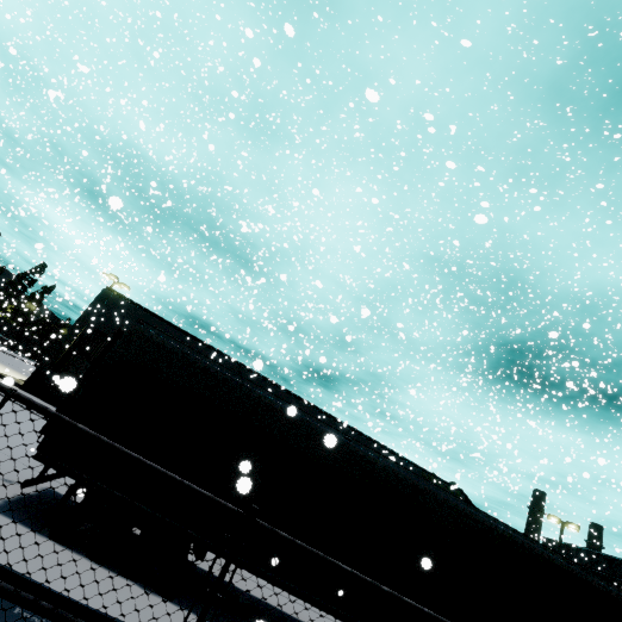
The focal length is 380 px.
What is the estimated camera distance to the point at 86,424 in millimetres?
6799

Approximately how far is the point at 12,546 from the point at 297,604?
7570 mm

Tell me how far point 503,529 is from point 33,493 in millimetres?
9661

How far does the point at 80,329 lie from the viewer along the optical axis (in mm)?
24826

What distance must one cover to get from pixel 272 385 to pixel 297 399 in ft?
6.93

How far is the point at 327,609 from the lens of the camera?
273 inches

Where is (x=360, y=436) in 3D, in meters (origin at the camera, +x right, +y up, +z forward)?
(3.63, -9.26, 28.63)

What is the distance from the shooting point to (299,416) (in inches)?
308

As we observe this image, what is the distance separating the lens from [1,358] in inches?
1751

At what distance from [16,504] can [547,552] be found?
10506 mm

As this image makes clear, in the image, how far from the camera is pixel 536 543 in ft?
27.6

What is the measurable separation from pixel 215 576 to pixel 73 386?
7498mm

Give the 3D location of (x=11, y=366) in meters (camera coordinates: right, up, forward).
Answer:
(-27.88, -5.12, 35.40)

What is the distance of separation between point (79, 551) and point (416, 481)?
6.22 metres

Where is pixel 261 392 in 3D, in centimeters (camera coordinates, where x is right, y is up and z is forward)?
(-101, -164, 778)

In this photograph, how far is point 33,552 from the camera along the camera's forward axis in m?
5.53

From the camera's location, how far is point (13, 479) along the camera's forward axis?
310 inches

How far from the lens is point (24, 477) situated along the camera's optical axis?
8383 millimetres
